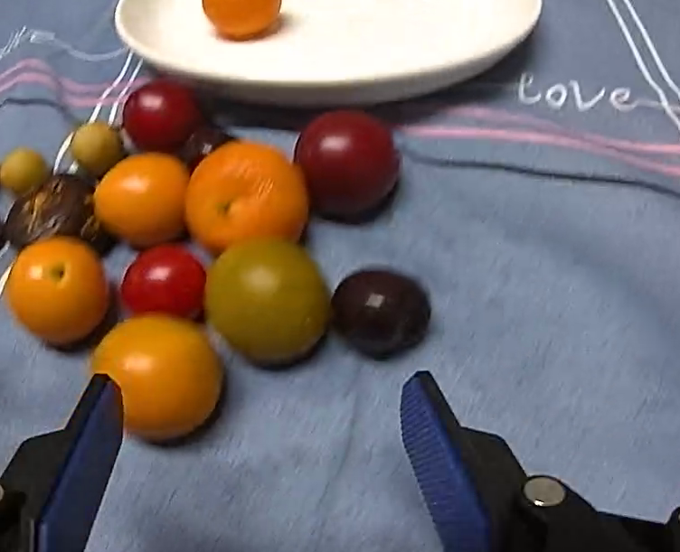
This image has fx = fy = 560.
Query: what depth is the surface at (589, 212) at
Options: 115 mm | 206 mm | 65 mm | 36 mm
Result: 206 mm
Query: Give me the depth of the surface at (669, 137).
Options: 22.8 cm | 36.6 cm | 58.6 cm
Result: 22.8 cm
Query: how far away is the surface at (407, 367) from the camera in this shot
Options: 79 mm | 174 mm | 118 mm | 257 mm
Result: 174 mm
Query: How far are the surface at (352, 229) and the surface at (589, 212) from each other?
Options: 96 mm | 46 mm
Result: 96 mm
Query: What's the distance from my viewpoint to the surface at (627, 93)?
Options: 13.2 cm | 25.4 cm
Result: 25.4 cm
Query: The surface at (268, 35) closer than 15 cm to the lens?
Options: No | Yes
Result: No
